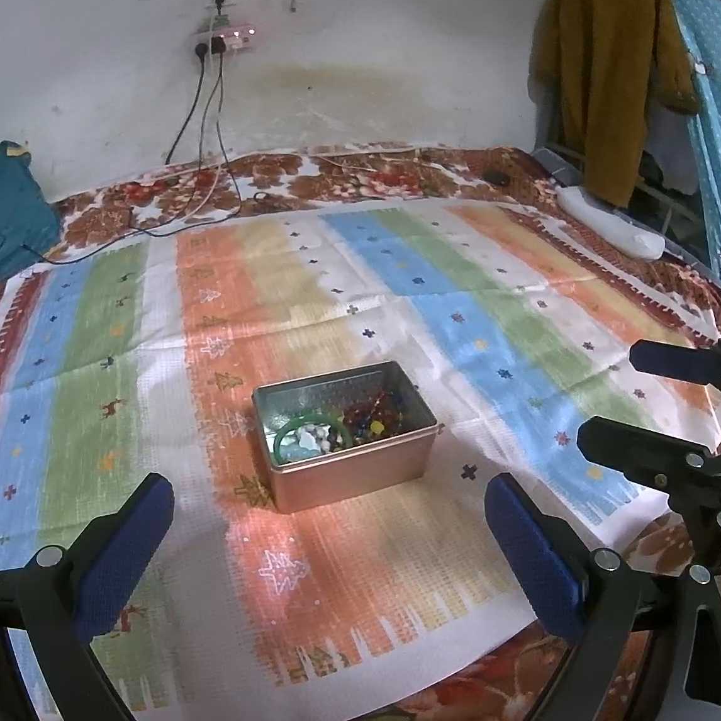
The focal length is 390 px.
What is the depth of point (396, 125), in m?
1.070
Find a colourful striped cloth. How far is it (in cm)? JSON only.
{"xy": [117, 366], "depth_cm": 43.8}
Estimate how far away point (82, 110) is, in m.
0.746
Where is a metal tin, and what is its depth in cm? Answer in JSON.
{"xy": [354, 471], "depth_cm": 30.3}
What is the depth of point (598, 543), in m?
0.255
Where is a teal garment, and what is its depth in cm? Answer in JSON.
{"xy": [12, 218], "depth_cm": 67.9}
